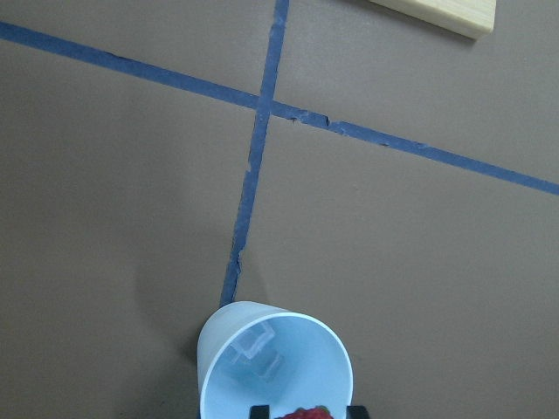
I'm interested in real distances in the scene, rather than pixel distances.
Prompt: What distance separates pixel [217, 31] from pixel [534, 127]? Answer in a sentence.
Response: It comes to 28.4 cm.

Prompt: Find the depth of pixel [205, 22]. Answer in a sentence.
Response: It's about 26.4 cm away.

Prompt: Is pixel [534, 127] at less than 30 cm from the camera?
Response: Nope

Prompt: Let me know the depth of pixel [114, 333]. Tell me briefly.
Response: 24.5 cm.

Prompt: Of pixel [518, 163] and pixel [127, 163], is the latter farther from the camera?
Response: Nope

